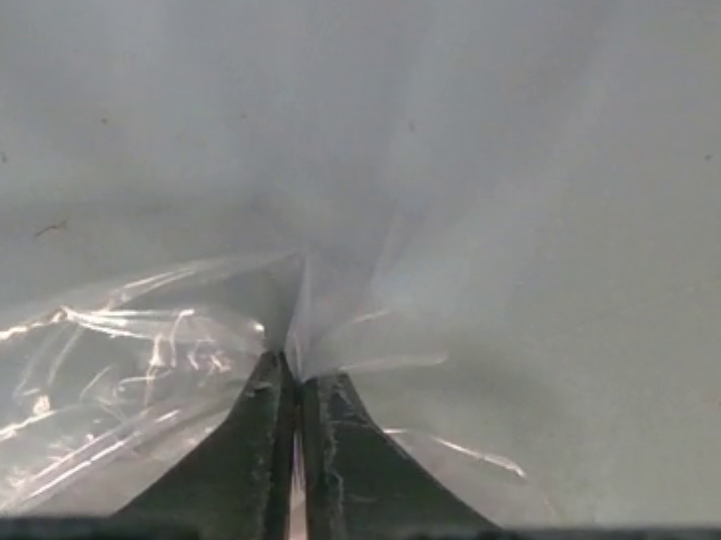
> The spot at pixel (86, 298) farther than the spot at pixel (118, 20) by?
21 mm.
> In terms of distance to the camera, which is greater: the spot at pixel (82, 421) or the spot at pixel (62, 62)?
The spot at pixel (82, 421).
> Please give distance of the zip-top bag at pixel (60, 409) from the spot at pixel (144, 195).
45 mm.
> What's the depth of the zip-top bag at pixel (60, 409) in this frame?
149 mm.
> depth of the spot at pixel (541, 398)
158 mm.
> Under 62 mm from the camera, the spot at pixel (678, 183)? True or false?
False.
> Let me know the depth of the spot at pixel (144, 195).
131 mm.
